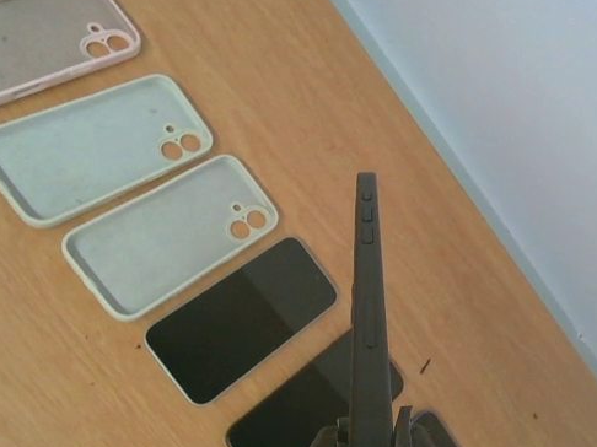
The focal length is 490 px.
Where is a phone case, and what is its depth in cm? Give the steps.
Location: (64, 160)
Edge pixels: (72, 101), (116, 196)
Size in pixels = sqrt((116 - 72)**2 + (196 - 101)**2) = 105 px
Actual size ~ 7.9 cm
Distance from the camera = focal length * actual size / size in pixels = 490 * 7.9 / 105 = 36.9 cm
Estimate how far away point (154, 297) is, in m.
0.35
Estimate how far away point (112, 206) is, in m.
0.35
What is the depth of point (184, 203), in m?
0.38
